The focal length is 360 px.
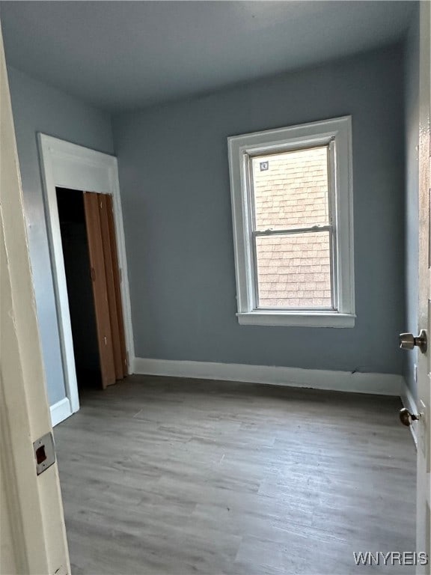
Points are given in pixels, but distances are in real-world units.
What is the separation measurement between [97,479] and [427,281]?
6.97 feet

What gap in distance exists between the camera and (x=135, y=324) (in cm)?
391

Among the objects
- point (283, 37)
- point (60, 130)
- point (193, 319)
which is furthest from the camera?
point (193, 319)

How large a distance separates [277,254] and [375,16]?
179 centimetres

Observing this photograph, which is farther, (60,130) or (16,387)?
(60,130)

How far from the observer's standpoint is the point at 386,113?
2.79m

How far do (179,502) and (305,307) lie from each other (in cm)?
194

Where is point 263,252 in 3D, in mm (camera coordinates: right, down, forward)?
(439, -322, 3336)

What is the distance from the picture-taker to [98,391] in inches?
140

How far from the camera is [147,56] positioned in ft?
8.52

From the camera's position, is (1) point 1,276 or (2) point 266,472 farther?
(2) point 266,472

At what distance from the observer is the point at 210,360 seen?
3.63 metres

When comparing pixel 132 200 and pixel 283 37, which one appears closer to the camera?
pixel 283 37

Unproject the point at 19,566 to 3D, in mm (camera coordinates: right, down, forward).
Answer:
(-286, 405, 524)

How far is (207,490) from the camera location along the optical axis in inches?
78.6

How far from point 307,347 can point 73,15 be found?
2.93 meters

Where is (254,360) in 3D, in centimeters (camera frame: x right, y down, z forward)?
(38, 70, 346)

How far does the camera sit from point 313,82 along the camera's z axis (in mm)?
2959

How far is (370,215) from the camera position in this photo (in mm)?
2922

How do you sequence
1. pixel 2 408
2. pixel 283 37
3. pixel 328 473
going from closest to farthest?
1. pixel 2 408
2. pixel 328 473
3. pixel 283 37

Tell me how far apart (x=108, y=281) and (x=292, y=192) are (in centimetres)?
198

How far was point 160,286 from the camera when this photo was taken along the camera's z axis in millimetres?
3734

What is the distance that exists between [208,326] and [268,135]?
1848 millimetres
